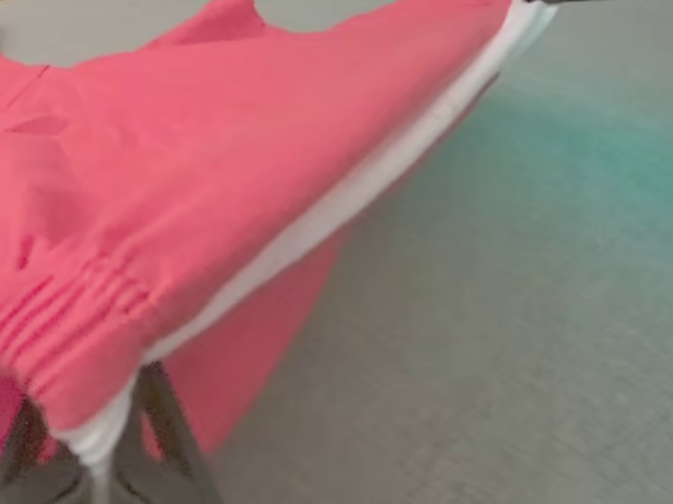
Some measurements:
Operator: When you look at this photo, can you tell me which of the two, the point at <664, 180> or the point at <320, 203>, is positioned farther away from the camera that took it? Tell me briefly.
Robot: I'd go with the point at <664, 180>.
Operator: So how far away from us is the point at <459, 462> in this picture, in cm? Tell me briefly.
Robot: The depth is 21.5 centimeters.
Operator: Tell me the distance between the point at <289, 445> and the point at <459, 462>. In cm, please. Tell me briefly.
Robot: Just about 4.5 centimeters.
